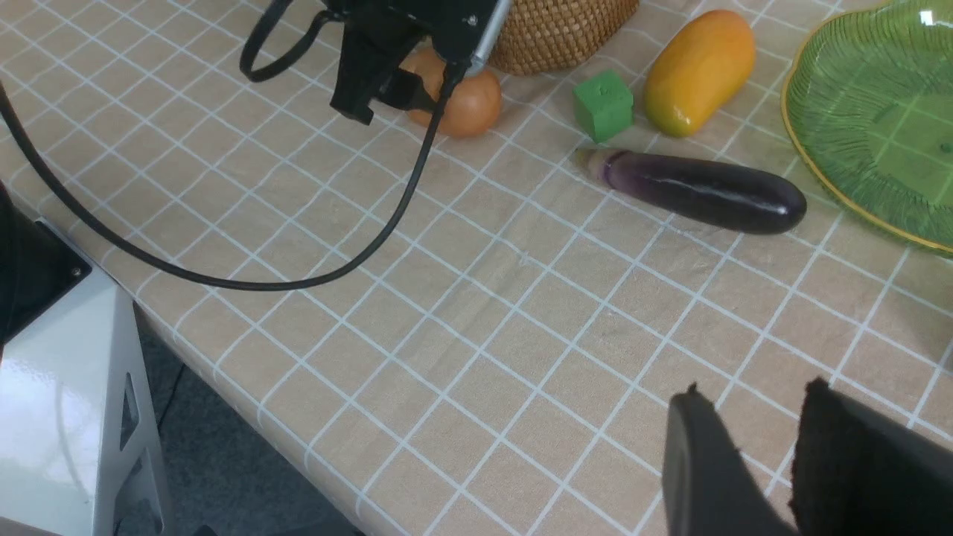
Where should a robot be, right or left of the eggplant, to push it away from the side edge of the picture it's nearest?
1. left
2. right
2. right
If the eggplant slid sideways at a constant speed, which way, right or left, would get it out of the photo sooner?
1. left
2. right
2. right
